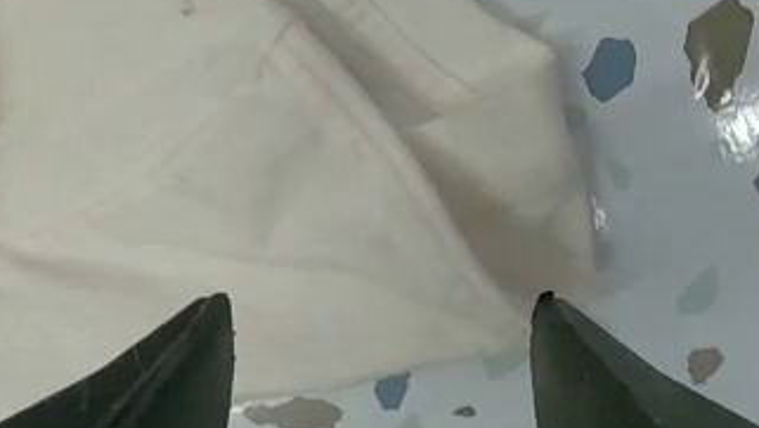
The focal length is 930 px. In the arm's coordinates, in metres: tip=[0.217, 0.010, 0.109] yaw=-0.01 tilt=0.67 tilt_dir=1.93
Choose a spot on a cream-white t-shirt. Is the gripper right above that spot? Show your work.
Cream-white t-shirt: pixel (41, 27)
Going straight down, the gripper lands at: (487, 180)
Error right in the image ≈ -0.128 m
Error up in the image ≈ 0.038 m
Image right, in the arm's axes = (cos(yaw), sin(yaw)) = (cos(-0.01), sin(-0.01)) = (1.000, -0.010)
Image up, in the arm's axes = (-sin(yaw), cos(yaw)) = (0.010, 1.000)
Move = error right * image right + error up * image up = -0.128 * (1.000, -0.010) + 0.038 * (0.010, 1.000) = (-0.128, 0.039) m
Target = tip + move = (0.217, 0.010) + (-0.128, 0.039) = (0.089, 0.049) m
Distance to move = sqrt((-0.128)^2 + 0.039^2) = 0.134 m
Lined up (within 0.02 m)? 0.134 >= 0.02, so no
